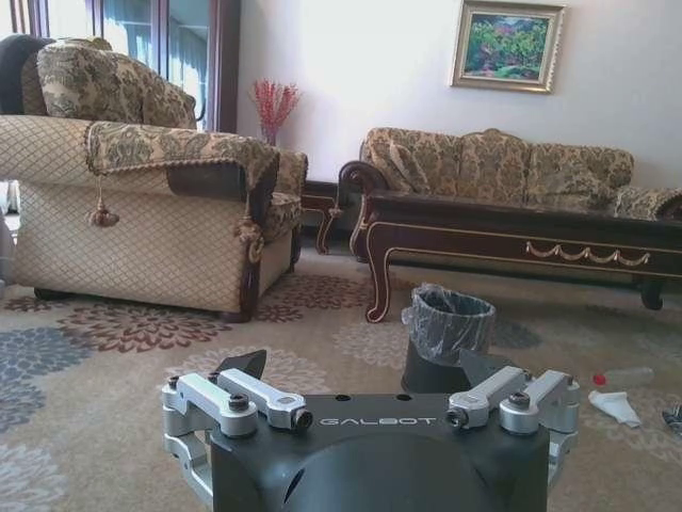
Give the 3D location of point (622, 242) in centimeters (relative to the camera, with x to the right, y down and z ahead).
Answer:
(105.8, -7.1, 157.4)

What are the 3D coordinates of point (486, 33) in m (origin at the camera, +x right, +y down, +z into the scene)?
(1.165, -1.844, 3.377)

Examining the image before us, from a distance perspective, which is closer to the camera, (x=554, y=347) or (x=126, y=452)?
(x=126, y=452)

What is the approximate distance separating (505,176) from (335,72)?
1.656m

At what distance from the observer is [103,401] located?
1001mm

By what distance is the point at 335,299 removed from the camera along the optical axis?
6.558ft

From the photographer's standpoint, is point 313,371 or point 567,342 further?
point 567,342

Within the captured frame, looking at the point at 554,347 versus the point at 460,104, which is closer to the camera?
the point at 554,347

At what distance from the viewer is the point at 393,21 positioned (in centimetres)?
343.1

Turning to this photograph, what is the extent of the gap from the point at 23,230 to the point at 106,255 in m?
0.285

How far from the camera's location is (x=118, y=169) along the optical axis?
1318mm

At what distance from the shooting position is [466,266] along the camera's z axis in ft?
8.831

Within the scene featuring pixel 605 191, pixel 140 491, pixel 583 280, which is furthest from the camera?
pixel 605 191

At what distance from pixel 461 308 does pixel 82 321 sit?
127.3cm

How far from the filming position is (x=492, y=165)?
328.2 cm

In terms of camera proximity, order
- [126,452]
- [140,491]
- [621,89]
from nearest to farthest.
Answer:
[140,491], [126,452], [621,89]

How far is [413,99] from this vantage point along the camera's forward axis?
3532 millimetres

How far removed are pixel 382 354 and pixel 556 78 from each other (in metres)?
3.125

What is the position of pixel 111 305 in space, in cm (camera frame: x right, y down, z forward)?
(-89.4, 17.1, 161.4)

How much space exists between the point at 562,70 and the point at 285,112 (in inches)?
90.23

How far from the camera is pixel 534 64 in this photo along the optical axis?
133.43 inches

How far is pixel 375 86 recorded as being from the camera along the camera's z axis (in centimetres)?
353.9

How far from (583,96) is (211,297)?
342.0 centimetres
